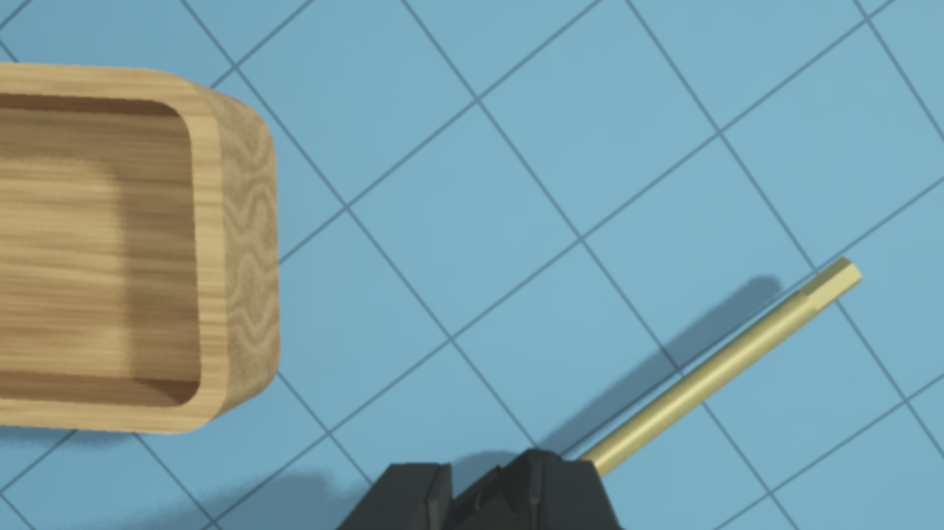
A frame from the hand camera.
From the wrist camera view, how far is the screwdriver from the fingertips?
0.8 centimetres
Looking at this photo, what's the depth of the spot at (860, 372)?
A) 15.1 centimetres
B) 29.7 centimetres
A
Alignment to the spot at (860, 372), two components please: lateral and vertical.
A) 7.3 centimetres left / 2.2 centimetres down
B) 7.3 centimetres right / 2.2 centimetres down
C) 7.3 centimetres right / 2.2 centimetres up
D) 7.3 centimetres left / 2.2 centimetres up
C
gap between jaw tips and the spot at (915, 389)?
A) 8.9 centimetres
B) 4.3 centimetres
C) 2.1 centimetres
D) 18.4 centimetres
A
How far are the fingers' ends from the spot at (257, 80)?
A) 9.4 centimetres
B) 17.8 centimetres
A
